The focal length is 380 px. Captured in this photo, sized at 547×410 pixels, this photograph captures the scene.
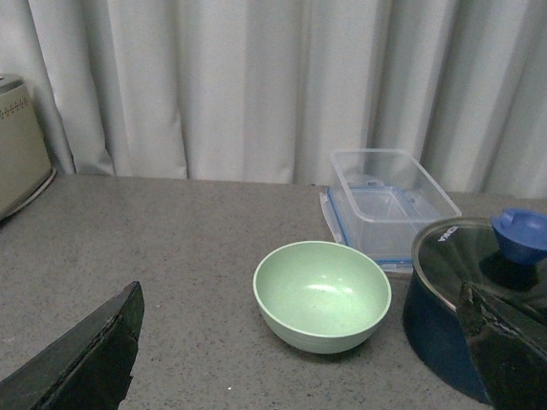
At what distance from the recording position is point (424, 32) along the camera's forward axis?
563 millimetres

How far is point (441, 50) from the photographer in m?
0.57

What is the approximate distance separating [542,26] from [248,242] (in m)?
0.53

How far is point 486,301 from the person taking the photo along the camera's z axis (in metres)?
0.09

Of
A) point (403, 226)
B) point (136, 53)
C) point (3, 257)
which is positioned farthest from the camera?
point (136, 53)

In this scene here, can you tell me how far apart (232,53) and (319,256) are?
13.39 inches

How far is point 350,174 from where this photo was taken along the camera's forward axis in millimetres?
664

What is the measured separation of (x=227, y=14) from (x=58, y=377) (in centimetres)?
57.1

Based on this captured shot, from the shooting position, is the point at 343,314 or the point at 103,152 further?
the point at 103,152

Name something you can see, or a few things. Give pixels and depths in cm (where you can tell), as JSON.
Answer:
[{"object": "clear plastic container", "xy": [385, 204]}, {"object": "glass lid", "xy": [491, 297]}, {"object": "green bowl", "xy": [323, 295], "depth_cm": 43.2}]

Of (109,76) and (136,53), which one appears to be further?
(109,76)

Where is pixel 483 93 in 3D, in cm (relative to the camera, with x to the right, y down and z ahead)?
(32.6, -17.4, 59.8)

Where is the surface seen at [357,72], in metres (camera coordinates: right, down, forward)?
(0.128, -0.203, 0.585)

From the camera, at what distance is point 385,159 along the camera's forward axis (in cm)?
65.8

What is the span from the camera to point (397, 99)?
62.8cm

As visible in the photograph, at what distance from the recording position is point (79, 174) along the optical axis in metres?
0.71

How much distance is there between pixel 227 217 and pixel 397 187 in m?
0.30

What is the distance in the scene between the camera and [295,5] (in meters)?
0.55
